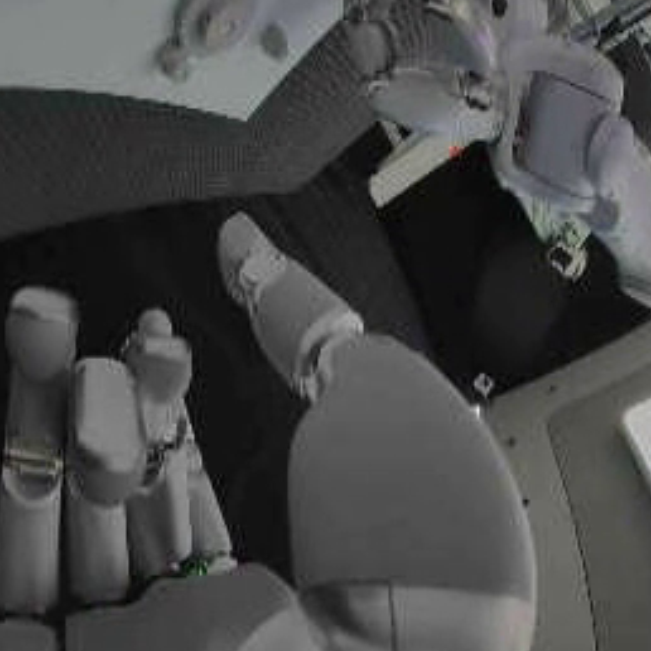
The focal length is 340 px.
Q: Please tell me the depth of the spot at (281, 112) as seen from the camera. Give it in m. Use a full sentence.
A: The distance from the camera to the spot at (281, 112) is 0.407 meters.
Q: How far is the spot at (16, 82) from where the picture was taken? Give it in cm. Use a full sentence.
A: Relative to the camera, the spot at (16, 82) sits at a depth of 11.8 centimeters.
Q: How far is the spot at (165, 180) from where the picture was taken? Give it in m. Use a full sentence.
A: The z-distance from the camera to the spot at (165, 180) is 0.352 meters.
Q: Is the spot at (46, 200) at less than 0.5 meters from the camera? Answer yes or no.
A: yes
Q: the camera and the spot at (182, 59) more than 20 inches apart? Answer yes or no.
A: no
